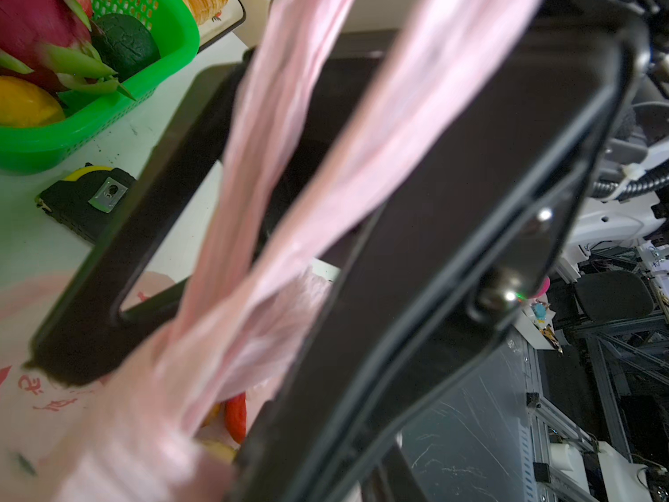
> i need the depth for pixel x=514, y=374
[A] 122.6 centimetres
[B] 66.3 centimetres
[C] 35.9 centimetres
[B]
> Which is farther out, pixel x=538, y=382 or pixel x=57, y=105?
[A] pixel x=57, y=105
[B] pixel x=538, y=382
[B]
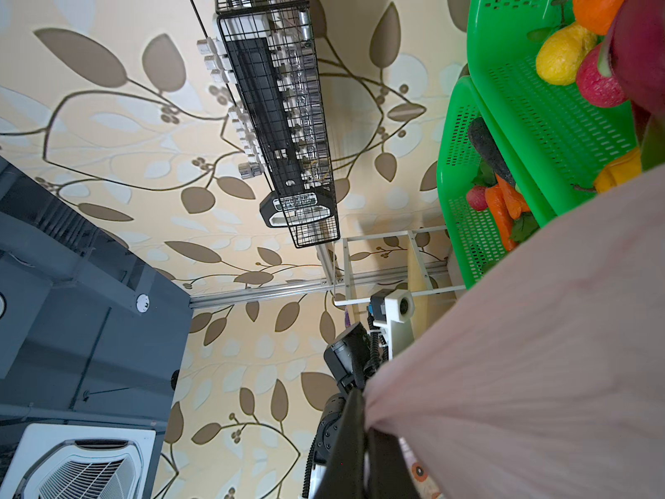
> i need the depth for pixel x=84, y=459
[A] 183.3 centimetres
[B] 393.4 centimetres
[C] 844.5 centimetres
[A]
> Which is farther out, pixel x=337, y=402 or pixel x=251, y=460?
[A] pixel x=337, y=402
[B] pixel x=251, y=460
[B]
